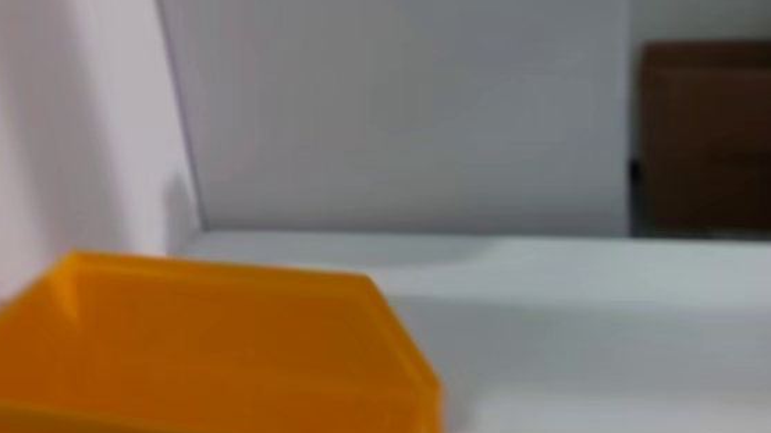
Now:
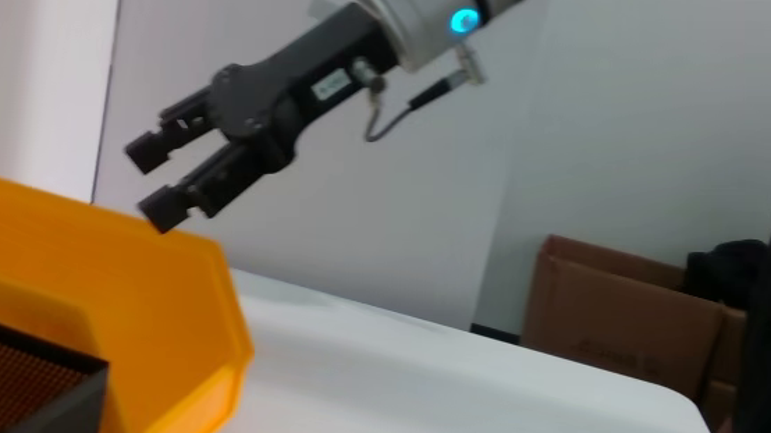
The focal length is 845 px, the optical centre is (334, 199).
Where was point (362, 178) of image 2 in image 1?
[473, 104]
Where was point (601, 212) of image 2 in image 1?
[698, 6]
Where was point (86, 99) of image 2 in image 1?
[163, 105]
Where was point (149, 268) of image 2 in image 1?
[306, 321]
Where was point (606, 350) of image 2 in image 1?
[734, 151]
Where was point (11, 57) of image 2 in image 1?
[81, 102]
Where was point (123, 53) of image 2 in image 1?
[184, 43]
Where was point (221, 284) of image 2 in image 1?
[388, 322]
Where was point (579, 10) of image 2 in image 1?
out of view
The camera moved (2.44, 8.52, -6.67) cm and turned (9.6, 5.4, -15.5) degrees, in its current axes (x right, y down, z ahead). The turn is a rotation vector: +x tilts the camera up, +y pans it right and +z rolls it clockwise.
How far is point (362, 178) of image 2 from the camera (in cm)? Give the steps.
Same point in image 1: (473, 104)
Lens distortion: small
Without the rotation = (473, 104) rotated by (-9.6, -5.4, 15.5) degrees = (394, 274)
Disparity in y = 274 - 178 = 96 px
Pixels from centre = 274 - 199 = 75 px
Depth = (focal length · move down - pixels from centre · move ahead) / disparity = (845 · 8.52 - 75 · (-6.67)) / 96 = (7199.4 - (-500.25)) / 96 = 7699.65 / 96 = 80.2 cm
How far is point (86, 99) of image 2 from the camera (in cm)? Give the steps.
Same point in image 1: (163, 105)
Lens distortion: small
Without the rotation = (163, 105) rotated by (-9.6, -5.4, 15.5) degrees = (94, 191)
Disparity in y = 191 - 99 = 92 px
Pixels from centre = 191 - 199 = -8 px
Depth = (focal length · move down - pixels from centre · move ahead) / disparity = (845 · 8.52 - (-8) · (-6.67)) / 92 = (7199.4 - 53.36) / 92 = 7146.04 / 92 = 77.7 cm
